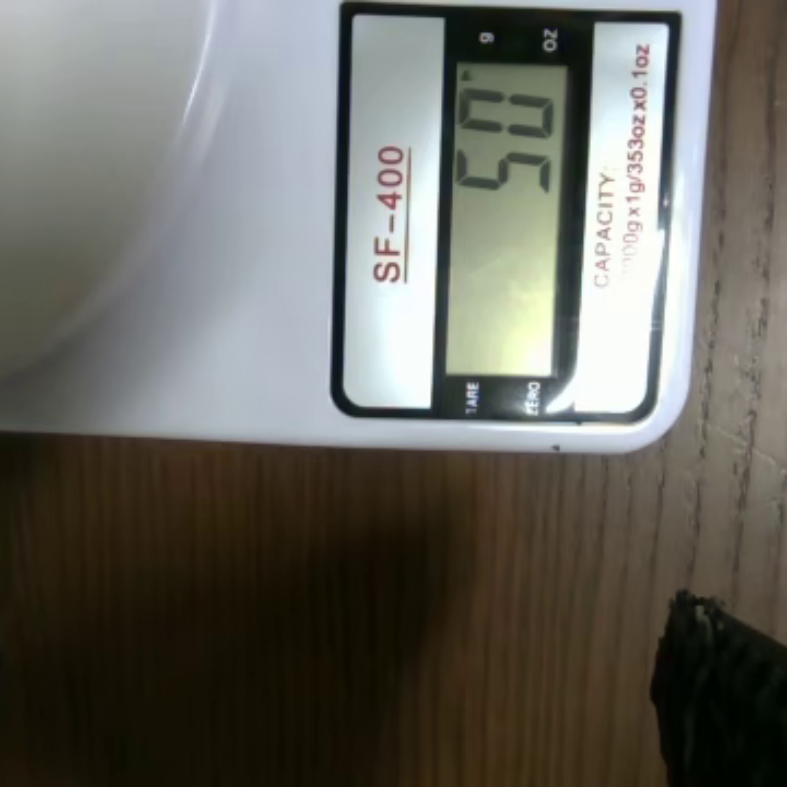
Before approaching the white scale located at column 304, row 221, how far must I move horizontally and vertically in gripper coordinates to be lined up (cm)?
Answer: left 0.3 centimetres, up 4.6 centimetres
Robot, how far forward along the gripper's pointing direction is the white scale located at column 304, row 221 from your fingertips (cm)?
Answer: 4.9 centimetres
